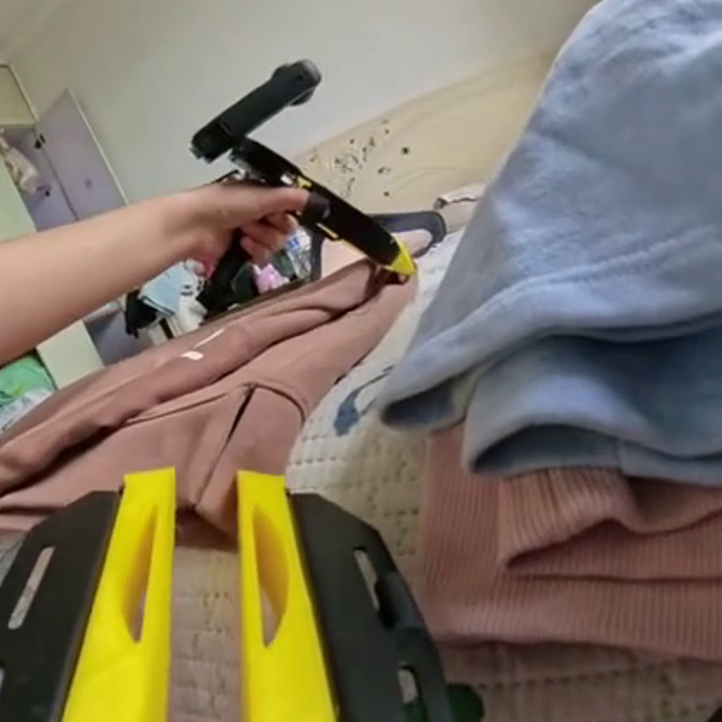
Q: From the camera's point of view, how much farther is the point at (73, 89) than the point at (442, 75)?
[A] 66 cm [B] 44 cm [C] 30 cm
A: [B] 44 cm
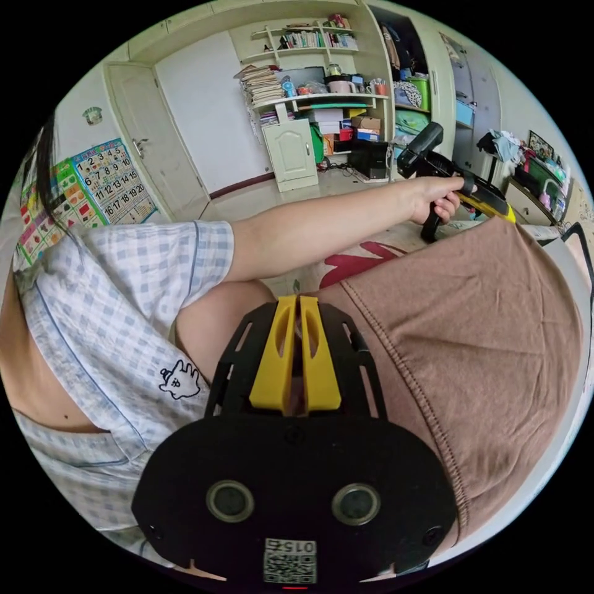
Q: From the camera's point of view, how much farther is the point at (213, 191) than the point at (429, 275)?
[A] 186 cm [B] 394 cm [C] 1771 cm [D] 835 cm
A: [A] 186 cm
